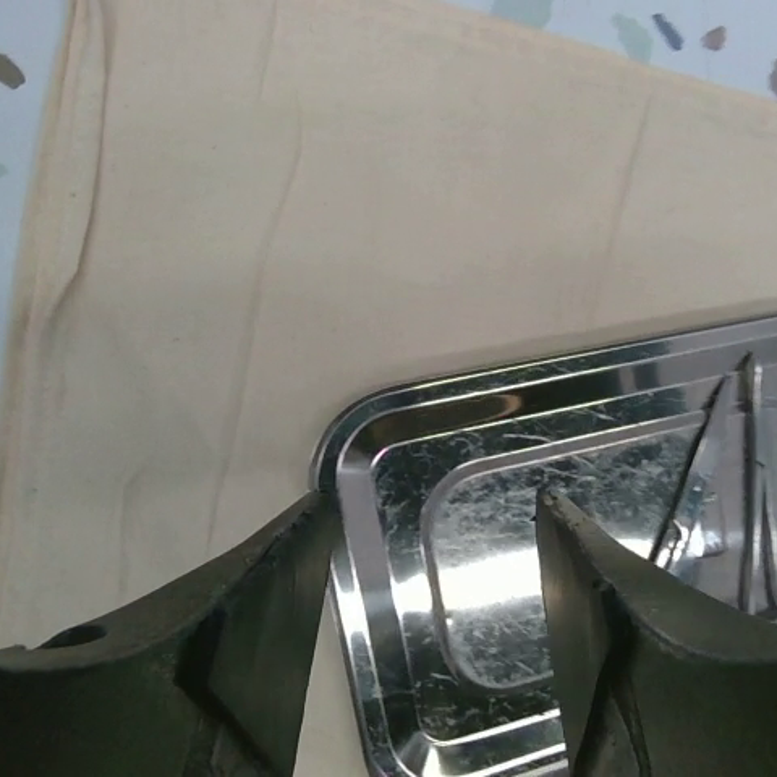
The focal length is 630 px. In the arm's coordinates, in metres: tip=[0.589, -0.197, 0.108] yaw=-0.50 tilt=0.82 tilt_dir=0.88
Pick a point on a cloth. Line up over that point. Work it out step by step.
Cloth: at (303, 206)
Spot straight below the gripper: (401, 451)
Offset right in the image: about -0.034 m
Offset up in the image: about 0.086 m
Image right, in the arm's axes = (cos(yaw), sin(yaw)) = (cos(-0.50), sin(-0.50)) = (0.878, -0.479)
Image up, in the arm's axes = (-sin(yaw), cos(yaw)) = (0.479, 0.878)
Move = offset right * image right + offset up * image up = -0.034 * (0.878, -0.479) + 0.086 * (0.479, 0.878) = (0.011, 0.092) m
Target = tip + move = (0.589, -0.197) + (0.011, 0.092) = (0.600, -0.105) m
Distance to move = sqrt(0.011^2 + 0.092^2) = 0.093 m
Lined up to begin with (within 0.02 m)? 0.093 >= 0.02, so no
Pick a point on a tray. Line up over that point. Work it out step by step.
Tray: at (436, 465)
Spot straight below the gripper: (401, 451)
Offset right in the image: about 0.014 m
Offset up in the image: about -0.006 m
Image right, in the arm's axes = (cos(yaw), sin(yaw)) = (cos(-0.50), sin(-0.50)) = (0.878, -0.479)
Image up, in the arm's axes = (-sin(yaw), cos(yaw)) = (0.479, 0.878)
Move = offset right * image right + offset up * image up = 0.014 * (0.878, -0.479) + (-0.006) * (0.479, 0.878) = (0.009, -0.012) m
Target = tip + move = (0.589, -0.197) + (0.009, -0.012) = (0.598, -0.209) m
Distance to move = sqrt(0.009^2 + (-0.012)^2) = 0.015 m
Lined up to begin with (within 0.02 m)? 0.015 < 0.02, so yes
